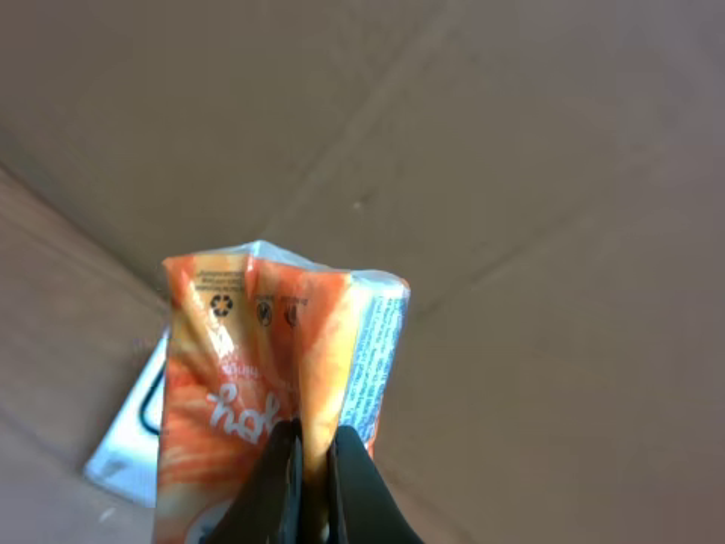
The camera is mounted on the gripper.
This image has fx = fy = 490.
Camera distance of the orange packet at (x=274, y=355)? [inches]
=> 4.0
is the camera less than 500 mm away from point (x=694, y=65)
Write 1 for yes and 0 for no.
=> 1
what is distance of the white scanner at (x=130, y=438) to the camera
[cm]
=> 32.3
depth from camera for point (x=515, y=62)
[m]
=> 0.279
